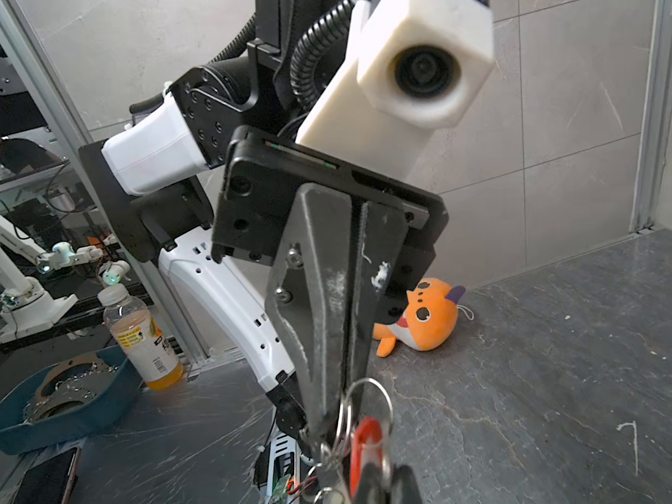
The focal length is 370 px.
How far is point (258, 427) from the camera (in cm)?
58.1
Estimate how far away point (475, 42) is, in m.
0.101
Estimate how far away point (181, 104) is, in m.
0.270
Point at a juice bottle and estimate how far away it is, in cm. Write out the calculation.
Position in the image: (127, 318)
Opposite edges: (107, 286), (171, 385)
Size in pixels = sqrt((171 - 107)^2 + (385 - 286)^2) = 118 px
Physical size ≈ 20.2 cm
Distance from the camera = focal length * physical size / size in pixels = 370 * 20.2 / 118 = 63.3 cm
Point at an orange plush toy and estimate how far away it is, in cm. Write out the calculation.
Position in the image: (426, 322)
Opposite edges: (385, 356), (457, 286)
Size in pixels = sqrt((457 - 385)^2 + (356 - 286)^2) = 100 px
Physical size ≈ 16.9 cm
Distance from the camera = focal length * physical size / size in pixels = 370 * 16.9 / 100 = 62.5 cm
